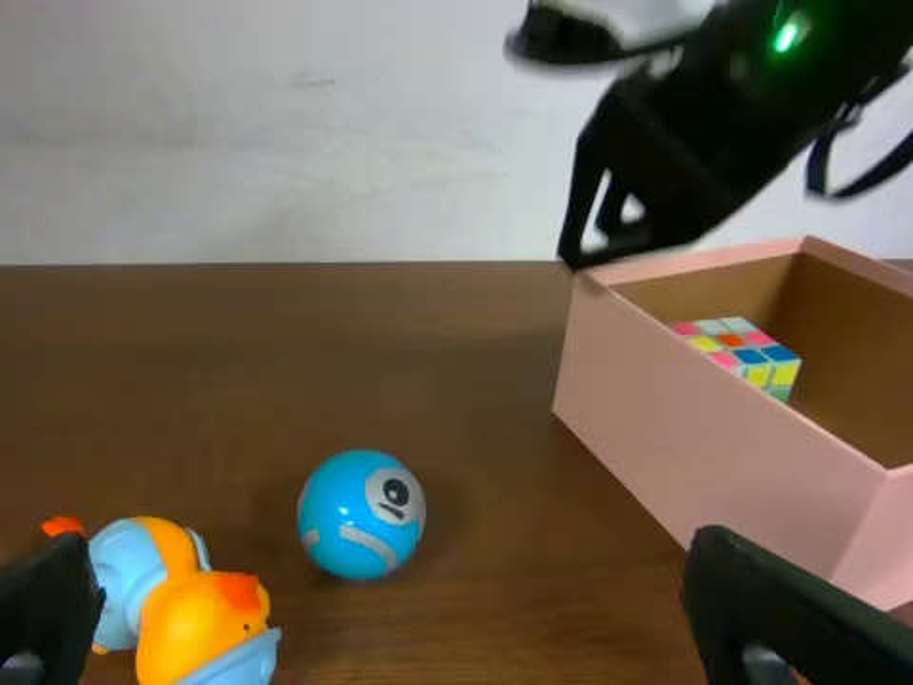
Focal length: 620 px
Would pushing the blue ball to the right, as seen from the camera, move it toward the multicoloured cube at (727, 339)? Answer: yes
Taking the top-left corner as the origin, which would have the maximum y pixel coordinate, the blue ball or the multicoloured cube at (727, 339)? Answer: the blue ball
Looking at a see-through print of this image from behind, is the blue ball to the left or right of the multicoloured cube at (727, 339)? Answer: right
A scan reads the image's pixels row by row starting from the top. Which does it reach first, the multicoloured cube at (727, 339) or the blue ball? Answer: the multicoloured cube
